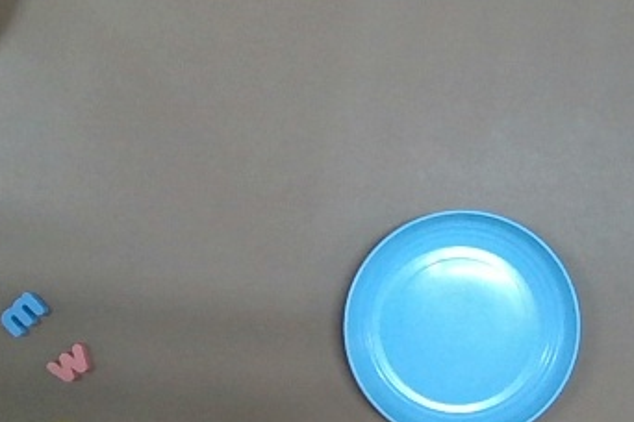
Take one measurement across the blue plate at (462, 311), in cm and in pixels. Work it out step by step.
Actual span ≈ 19.8 cm
Opposite edges: (345, 327), (581, 327)
Span in the image = 581 - 345 = 236 px
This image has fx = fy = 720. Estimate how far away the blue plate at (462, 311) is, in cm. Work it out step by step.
Depth = focal length * actual span / span in the image = 720 * 19.8 / 236 = 60.4 cm
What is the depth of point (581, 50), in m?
0.61
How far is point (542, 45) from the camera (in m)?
0.61
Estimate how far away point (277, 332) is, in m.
0.63
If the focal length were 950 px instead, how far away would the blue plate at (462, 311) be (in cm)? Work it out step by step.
Depth = focal length * actual span / span in the image = 950 * 19.8 / 236 = 79.7 cm
